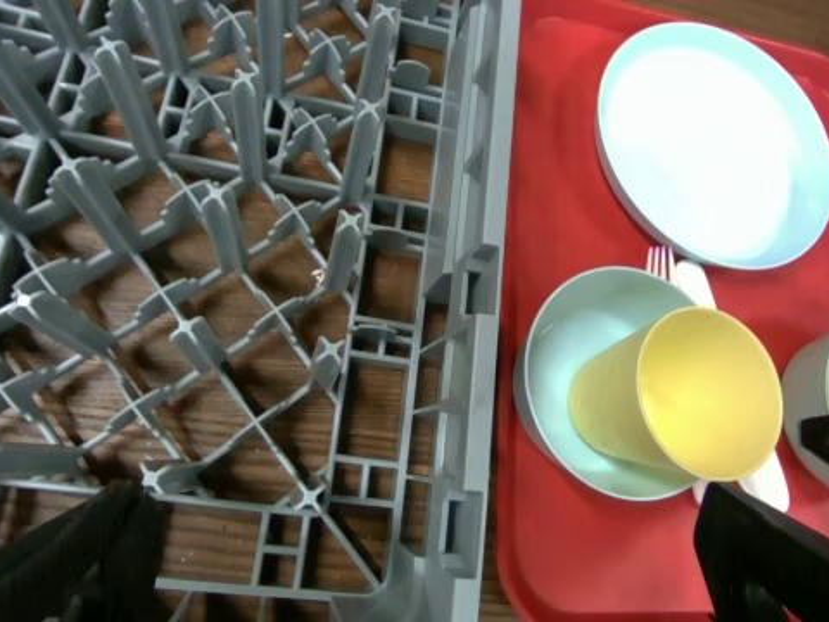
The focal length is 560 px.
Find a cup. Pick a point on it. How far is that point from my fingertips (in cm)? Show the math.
Where the fingertips would meet: pixel (424, 511), depth ≈ 9.5 cm
Cup: pixel (676, 394), depth ≈ 29.0 cm
Forward = object depth - fingertip depth = 29.0 - 9.5 = 19.5 cm
Right of the fingertips ≈ 12.9 cm
Down from the fingertips ≈ 0.9 cm
Total distance = sqrt(forward^2 + right^2 + down^2) = sqrt(19.5^2 + 12.9^2 + 0.9^2) = 23.4 cm
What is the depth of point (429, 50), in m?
0.354
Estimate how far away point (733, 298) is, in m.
0.370
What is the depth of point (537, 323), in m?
0.287
